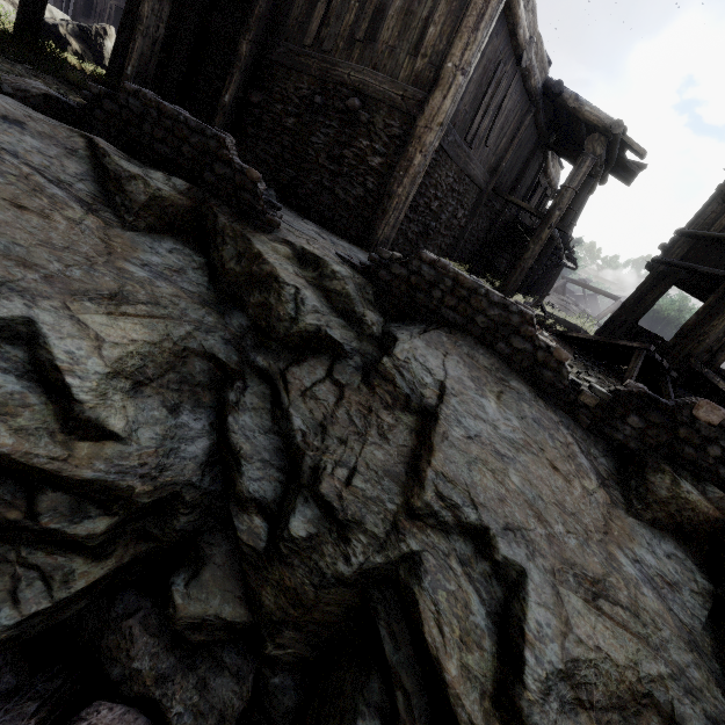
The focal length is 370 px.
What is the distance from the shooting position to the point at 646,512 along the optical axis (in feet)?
13.8

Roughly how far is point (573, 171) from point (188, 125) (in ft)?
31.9

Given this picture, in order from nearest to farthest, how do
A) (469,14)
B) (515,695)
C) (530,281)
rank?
(515,695)
(469,14)
(530,281)

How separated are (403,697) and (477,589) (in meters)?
1.17

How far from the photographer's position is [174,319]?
4399mm

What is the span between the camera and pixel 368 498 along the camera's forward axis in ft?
12.4

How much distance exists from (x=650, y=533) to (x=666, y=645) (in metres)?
1.07

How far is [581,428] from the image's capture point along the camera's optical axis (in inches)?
187

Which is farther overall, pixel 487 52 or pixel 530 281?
pixel 530 281

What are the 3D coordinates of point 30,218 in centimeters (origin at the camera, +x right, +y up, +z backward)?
(-328, 142, -366)

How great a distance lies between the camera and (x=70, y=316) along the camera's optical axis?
349 centimetres

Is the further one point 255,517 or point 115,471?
point 255,517

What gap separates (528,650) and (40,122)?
7376 mm

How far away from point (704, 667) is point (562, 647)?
1.63 m

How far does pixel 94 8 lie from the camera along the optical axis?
16655mm

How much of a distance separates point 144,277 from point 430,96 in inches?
228

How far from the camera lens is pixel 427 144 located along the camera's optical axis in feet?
22.3

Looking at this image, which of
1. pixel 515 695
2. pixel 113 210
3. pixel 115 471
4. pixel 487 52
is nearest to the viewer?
pixel 515 695

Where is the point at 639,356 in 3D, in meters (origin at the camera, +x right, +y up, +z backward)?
(5.33, 0.11, -7.13)

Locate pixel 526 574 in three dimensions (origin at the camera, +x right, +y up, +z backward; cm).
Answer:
(149, -194, -340)

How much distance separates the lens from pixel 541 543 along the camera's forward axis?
3639 millimetres

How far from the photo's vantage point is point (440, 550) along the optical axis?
361 cm
